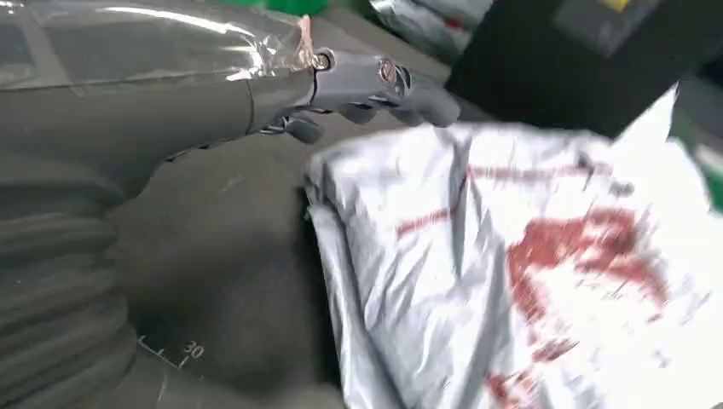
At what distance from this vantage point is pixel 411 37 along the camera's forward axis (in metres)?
0.40

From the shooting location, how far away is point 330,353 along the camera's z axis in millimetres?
174

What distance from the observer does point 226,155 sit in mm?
220

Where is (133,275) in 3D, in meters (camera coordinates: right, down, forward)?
(-0.099, 0.030, 0.161)

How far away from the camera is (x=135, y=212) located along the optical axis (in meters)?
0.18

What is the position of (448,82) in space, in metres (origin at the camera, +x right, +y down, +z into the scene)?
(0.076, -0.107, 0.318)

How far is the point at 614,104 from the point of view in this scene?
27.4 cm

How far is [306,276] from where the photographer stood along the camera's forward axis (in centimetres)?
19.4

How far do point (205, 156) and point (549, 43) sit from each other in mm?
254

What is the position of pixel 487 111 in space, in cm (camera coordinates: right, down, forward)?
(10.8, -8.1, 31.4)

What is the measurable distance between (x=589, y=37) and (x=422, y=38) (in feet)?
0.58

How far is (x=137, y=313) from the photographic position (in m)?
0.15

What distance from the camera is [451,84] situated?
1.039 ft

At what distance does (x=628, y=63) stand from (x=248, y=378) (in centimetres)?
31.0

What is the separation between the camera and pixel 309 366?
0.17 meters
